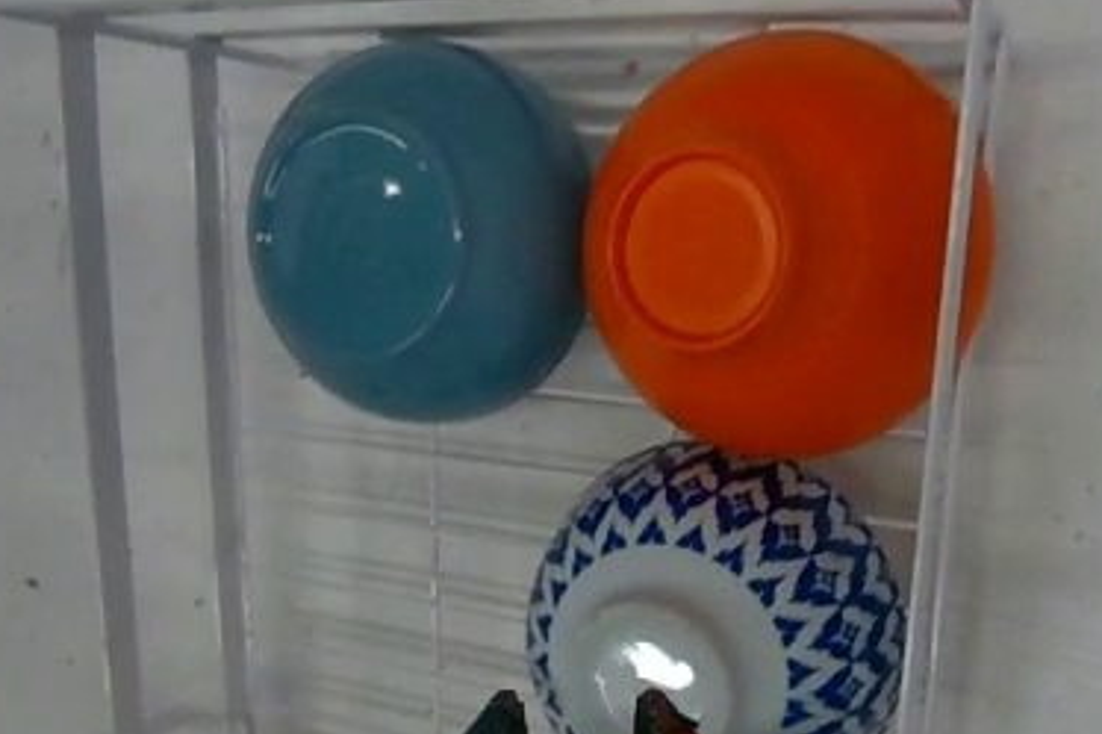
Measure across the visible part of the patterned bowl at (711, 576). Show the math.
Real size ≈ 10.6 cm
Edges: (528, 610), (902, 633)
Size in the image = sqrt((902 - 528)^2 + (633 - 610)^2) = 375 px
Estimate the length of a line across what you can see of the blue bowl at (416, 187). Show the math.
Real size ≈ 10.8 cm
Edges: (408, 420), (425, 43)
Size in the image = sqrt((425 - 408)^2 + (420 - 43)^2) = 377 px
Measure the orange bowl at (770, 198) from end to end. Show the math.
Real size ≈ 10.3 cm
Edges: (745, 451), (784, 34)
Size in the image = sqrt((784 - 745)^2 + (451 - 34)^2) = 419 px
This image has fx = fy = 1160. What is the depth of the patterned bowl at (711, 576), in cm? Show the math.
Depth = focal length * real size / size in the image = 1160 * 10.6 / 375 = 32.8 cm
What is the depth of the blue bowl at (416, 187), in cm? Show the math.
Depth = focal length * real size / size in the image = 1160 * 10.8 / 377 = 33.2 cm
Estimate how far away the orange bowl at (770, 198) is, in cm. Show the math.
Depth = focal length * real size / size in the image = 1160 * 10.3 / 419 = 28.5 cm
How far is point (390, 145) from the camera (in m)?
0.318
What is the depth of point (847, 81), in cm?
27.2
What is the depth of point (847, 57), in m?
0.277
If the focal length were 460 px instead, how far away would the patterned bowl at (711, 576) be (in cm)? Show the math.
Depth = focal length * real size / size in the image = 460 * 10.6 / 375 = 13.0 cm
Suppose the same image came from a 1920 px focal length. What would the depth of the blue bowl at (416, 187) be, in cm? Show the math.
Depth = focal length * real size / size in the image = 1920 * 10.8 / 377 = 55.0 cm
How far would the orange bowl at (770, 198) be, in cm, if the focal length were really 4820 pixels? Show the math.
Depth = focal length * real size / size in the image = 4820 * 10.3 / 419 = 118.5 cm
